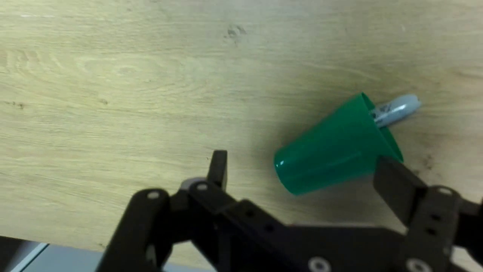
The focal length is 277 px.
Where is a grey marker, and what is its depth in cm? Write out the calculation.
Pixel: (398, 109)
Edges: (392, 100), (401, 120)
Apparent span = sqrt((401 - 392)^2 + (120 - 100)^2) = 22 px
True span ≈ 2.1 cm
Depth = focal length * true span / apparent span = 277 * 2.1 / 22 = 26.4 cm
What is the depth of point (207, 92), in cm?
31.1
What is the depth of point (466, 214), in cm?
11.0
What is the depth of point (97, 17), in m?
0.296
